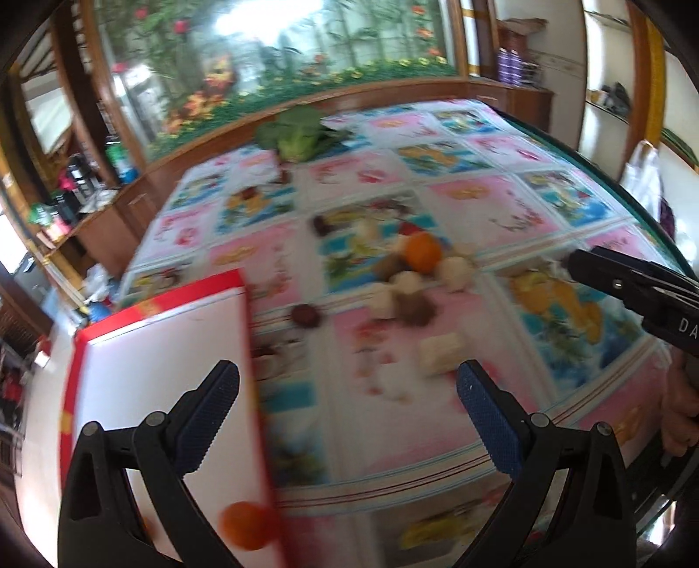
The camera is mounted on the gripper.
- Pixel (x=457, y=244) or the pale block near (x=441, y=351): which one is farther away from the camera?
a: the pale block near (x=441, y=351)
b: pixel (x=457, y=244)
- b
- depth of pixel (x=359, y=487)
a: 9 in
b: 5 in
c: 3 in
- b
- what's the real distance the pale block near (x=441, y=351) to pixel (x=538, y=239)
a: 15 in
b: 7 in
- b
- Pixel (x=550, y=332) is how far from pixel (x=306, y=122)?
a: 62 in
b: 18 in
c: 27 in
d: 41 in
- b
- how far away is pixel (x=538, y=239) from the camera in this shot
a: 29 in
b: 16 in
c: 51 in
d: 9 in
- d
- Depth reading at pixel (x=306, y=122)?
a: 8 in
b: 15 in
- b
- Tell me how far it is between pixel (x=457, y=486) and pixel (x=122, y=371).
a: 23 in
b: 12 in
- b
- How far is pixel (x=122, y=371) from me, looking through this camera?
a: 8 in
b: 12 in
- a
